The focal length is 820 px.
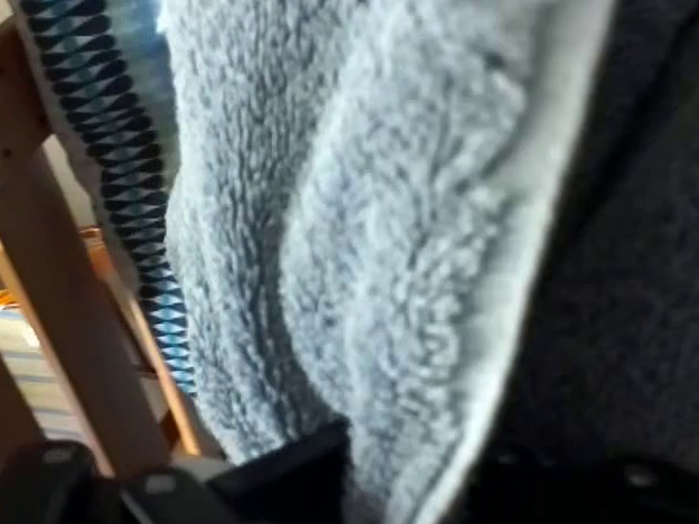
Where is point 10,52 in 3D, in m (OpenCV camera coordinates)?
(-0.376, -0.235, 0.889)

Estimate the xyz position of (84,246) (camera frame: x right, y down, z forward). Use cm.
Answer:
(-36.3, -2.2, 109.4)

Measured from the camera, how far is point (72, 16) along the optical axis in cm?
84.2

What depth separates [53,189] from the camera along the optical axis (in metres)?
1.017

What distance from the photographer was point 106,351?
1173 millimetres

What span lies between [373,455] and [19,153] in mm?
917

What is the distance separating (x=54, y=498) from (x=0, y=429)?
949 millimetres

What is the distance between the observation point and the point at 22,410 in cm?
99.1

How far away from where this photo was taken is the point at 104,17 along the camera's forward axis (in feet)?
2.766

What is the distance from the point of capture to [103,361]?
1.165 m

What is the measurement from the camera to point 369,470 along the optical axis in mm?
119

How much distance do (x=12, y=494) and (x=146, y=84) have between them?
833 millimetres

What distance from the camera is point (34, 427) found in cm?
101.3

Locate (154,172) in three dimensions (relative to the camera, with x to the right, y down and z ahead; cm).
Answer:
(-23.1, -10.6, 95.9)

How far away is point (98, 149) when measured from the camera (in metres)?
0.944
